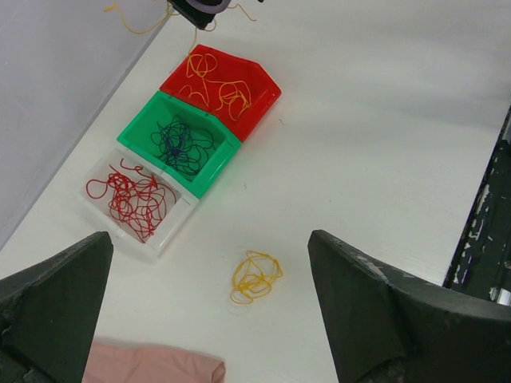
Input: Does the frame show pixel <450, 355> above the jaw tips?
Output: No.
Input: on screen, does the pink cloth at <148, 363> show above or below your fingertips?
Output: In the image, the pink cloth at <148, 363> is below the fingertips.
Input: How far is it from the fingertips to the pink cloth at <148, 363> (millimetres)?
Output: Distance is 419 mm.
